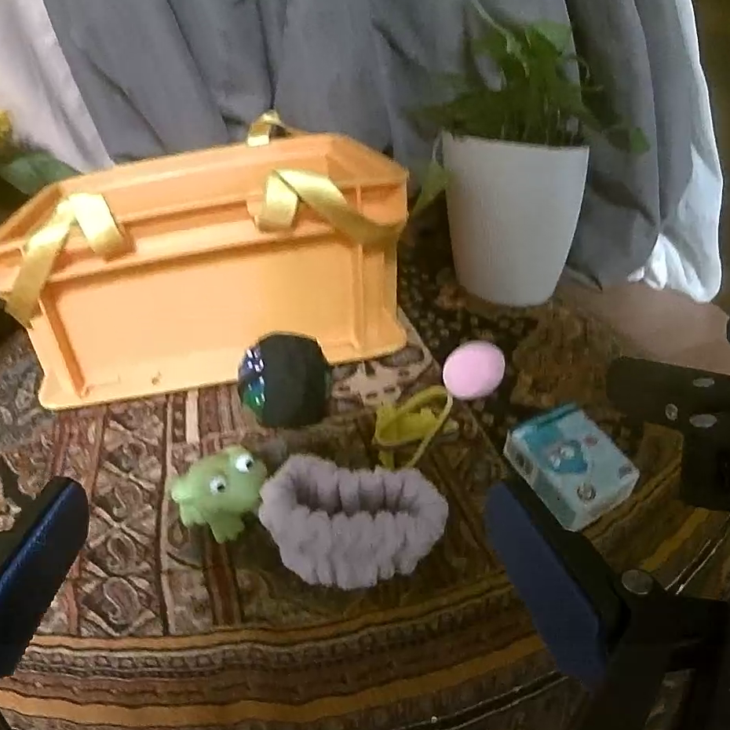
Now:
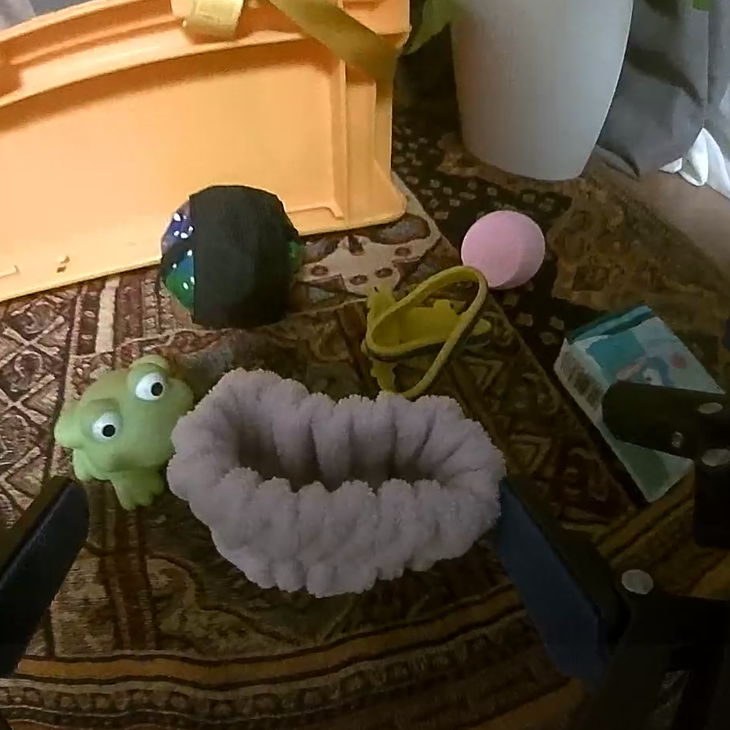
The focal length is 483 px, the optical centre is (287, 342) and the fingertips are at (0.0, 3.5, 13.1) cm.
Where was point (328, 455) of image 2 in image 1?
[348, 500]
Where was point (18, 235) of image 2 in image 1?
[122, 353]
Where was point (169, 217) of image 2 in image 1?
[241, 351]
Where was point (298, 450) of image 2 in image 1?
[331, 498]
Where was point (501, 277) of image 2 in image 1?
[471, 391]
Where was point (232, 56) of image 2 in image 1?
[287, 242]
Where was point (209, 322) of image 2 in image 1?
[269, 424]
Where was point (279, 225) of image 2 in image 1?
[319, 362]
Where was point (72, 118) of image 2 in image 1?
[171, 276]
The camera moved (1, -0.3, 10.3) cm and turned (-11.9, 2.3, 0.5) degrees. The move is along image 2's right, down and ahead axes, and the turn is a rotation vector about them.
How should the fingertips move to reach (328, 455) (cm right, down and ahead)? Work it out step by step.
Same point in image 1: (348, 500)
Lens distortion: too large to triangulate
Estimated depth: about 11.8 cm
Right of the camera = (x - centre x) * depth / focal length = (328 - 287) * 11.8 / 483 = 1.0 cm
Down from the camera = (y - centre y) * depth / focal length = (455 - 342) * 11.8 / 483 = 2.8 cm
From the fingertips = (right, down, depth) - fingertips = (1.0, 2.8, 11.8) - (0.0, 3.5, 13.1) = (1.0, -0.7, -1.3) cm
Between the fingers? yes
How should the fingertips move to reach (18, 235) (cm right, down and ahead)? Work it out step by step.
Same point in image 1: (122, 353)
Lens distortion: too large to triangulate
Estimated depth: about 22.6 cm
Right of the camera: about -14.4 cm
Down from the camera: about -5.8 cm
From the fingertips = (right, down, depth) - fingertips = (-14.4, -5.8, 22.6) - (0.0, 3.5, 13.1) = (-14.4, -9.3, 9.5) cm
Between the fingers? no
